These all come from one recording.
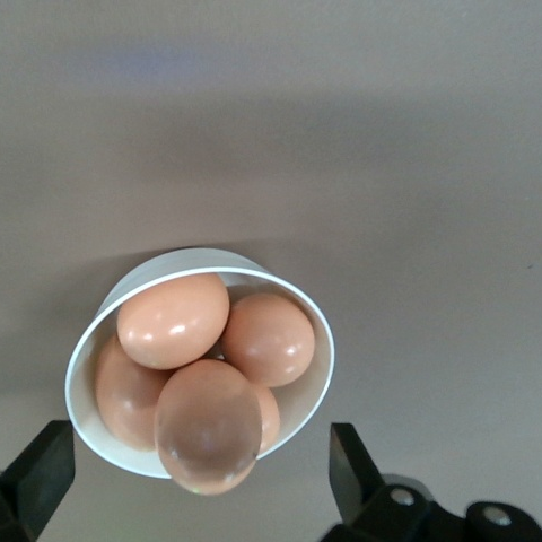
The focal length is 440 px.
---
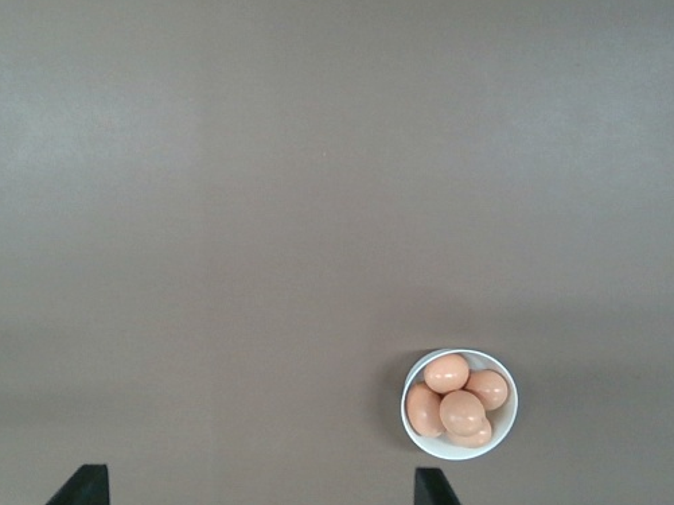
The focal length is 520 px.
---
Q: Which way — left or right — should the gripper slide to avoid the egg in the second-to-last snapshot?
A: right
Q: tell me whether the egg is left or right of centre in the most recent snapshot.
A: right
